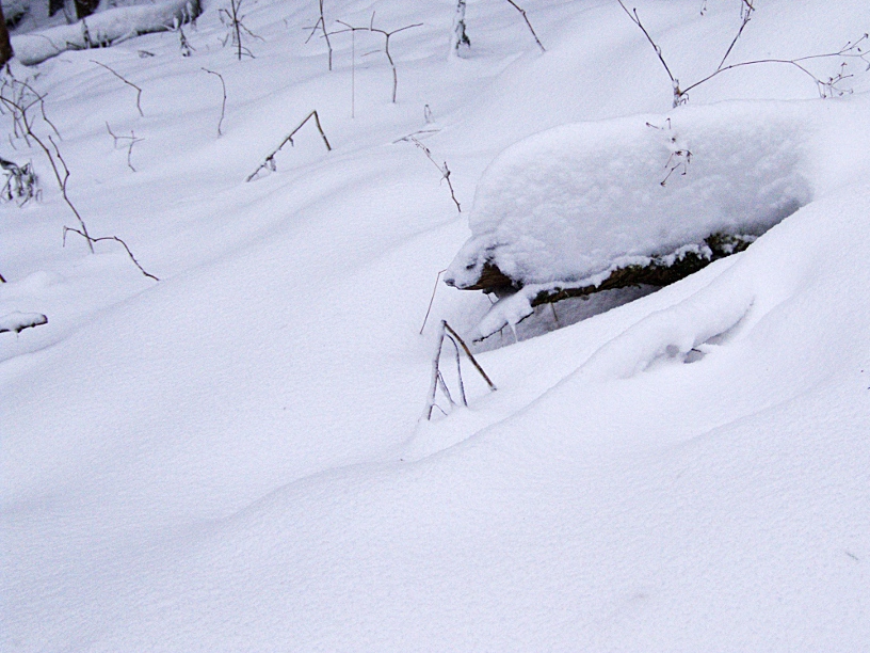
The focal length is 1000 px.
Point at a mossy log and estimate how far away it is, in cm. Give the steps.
Pixel: (625, 273)
Endpoints: (463, 288), (753, 241)
Span in pixels = sqrt((753 - 463)^2 + (288 - 241)^2) = 294 px
Actual span ≈ 85.2 cm
Distance from the camera = focal length * actual span / span in pixels = 1000 * 85.2 / 294 = 289.8 cm
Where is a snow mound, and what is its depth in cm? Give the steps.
Pixel: (633, 191)
Endpoints: (451, 265), (806, 146)
Span in pixels = sqrt((806 - 451)^2 + (265 - 146)^2) = 374 px
Actual span ≈ 105.8 cm
Distance from the camera = focal length * actual span / span in pixels = 1000 * 105.8 / 374 = 282.9 cm
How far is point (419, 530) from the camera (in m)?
2.017
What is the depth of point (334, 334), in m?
2.912
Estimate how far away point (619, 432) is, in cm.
219.0
